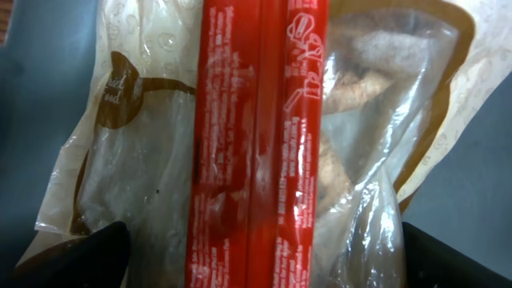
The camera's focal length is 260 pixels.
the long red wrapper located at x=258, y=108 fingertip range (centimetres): 6
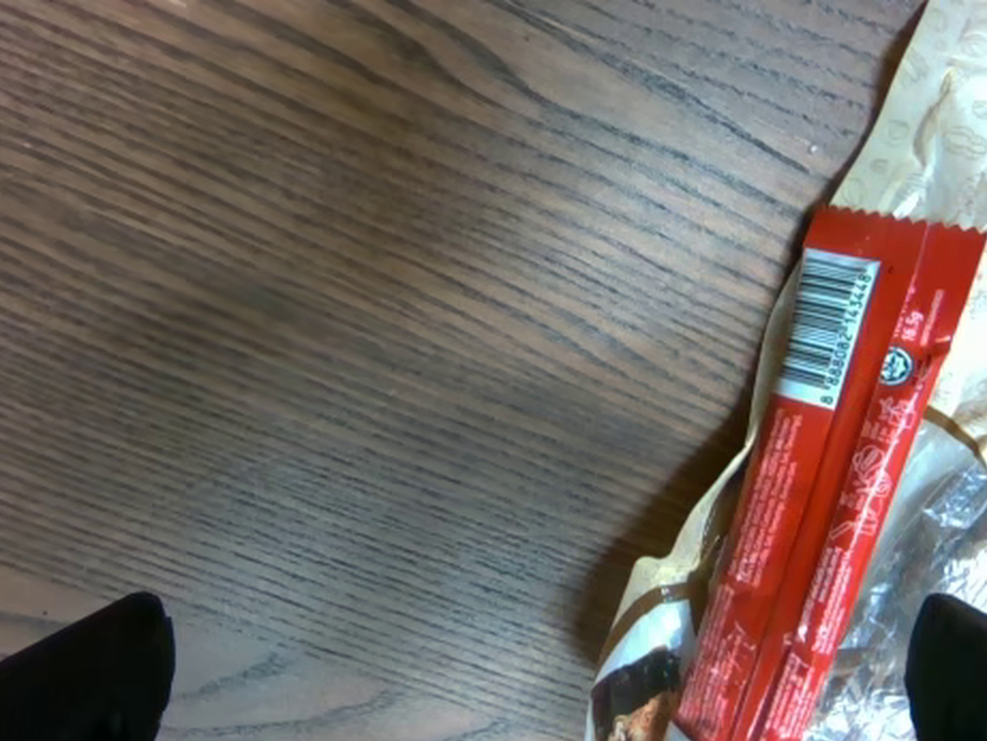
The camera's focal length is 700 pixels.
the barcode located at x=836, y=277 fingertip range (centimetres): 10
